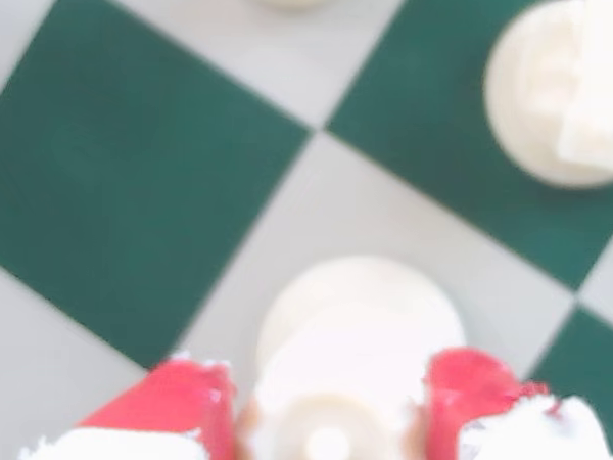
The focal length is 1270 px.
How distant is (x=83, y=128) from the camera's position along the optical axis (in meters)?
0.15

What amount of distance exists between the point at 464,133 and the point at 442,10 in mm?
15

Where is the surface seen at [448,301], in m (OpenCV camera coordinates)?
(0.017, 0.009, 0.149)

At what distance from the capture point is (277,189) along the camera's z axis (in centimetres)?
15.1

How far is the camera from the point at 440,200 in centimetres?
14.9

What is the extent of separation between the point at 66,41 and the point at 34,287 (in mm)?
31

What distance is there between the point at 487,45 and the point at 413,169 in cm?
1.7

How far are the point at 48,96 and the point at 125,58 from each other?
0.036ft

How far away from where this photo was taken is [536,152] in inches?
5.53

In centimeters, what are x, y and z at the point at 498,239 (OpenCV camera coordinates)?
(2.3, 0.1, 14.8)

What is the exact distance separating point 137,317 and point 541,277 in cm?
4.9

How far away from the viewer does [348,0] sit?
0.15m

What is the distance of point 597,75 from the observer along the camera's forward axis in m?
0.11

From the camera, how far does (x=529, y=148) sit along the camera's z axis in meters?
0.14

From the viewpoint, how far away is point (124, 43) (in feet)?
0.50

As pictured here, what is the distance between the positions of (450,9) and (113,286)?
5.3 centimetres

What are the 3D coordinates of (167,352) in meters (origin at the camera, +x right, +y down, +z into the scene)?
(-0.017, 0.015, 0.154)

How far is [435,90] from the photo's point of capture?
0.487ft
